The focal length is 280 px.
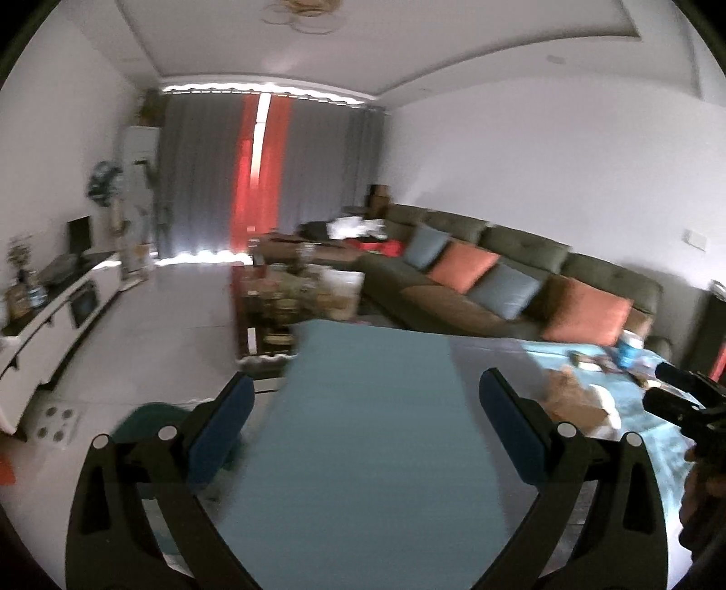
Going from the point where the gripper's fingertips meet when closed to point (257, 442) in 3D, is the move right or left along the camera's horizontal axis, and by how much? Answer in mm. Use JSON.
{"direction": "left", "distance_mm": 104}

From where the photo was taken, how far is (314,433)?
0.818 feet

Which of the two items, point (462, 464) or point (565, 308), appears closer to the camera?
point (462, 464)

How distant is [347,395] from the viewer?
312 mm

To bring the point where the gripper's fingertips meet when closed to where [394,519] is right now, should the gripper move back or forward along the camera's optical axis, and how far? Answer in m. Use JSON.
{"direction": "forward", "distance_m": 0.037}

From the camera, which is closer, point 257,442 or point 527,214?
point 257,442

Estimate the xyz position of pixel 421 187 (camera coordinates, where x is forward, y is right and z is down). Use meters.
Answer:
(3.093, 0.643, -1.264)

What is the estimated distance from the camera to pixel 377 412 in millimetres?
290

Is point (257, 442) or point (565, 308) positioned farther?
point (565, 308)

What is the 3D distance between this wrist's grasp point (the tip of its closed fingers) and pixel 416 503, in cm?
15.5

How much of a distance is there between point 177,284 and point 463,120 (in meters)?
3.417

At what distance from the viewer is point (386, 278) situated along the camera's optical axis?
208.3cm

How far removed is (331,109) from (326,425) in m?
3.997

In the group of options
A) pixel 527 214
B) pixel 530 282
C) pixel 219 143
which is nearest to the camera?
pixel 530 282

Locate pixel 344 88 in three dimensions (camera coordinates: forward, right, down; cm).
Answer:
(297.6, -29.7, -274.4)

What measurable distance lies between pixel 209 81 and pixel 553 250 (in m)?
3.952

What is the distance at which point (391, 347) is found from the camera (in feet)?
1.391

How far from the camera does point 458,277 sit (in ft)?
6.290

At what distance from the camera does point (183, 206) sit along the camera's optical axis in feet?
9.344

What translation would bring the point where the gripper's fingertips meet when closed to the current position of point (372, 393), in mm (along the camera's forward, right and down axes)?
(190, 7, 83)

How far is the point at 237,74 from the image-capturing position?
2305 mm

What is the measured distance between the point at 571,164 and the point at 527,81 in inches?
37.27

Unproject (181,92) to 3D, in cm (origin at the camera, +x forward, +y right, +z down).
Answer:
(220.9, -233.5, -253.8)

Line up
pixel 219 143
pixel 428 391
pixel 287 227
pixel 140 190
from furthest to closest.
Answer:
pixel 287 227, pixel 219 143, pixel 140 190, pixel 428 391

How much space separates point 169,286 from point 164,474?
2.995 m

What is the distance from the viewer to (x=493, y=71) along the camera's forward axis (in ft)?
5.713

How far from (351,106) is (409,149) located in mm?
1098
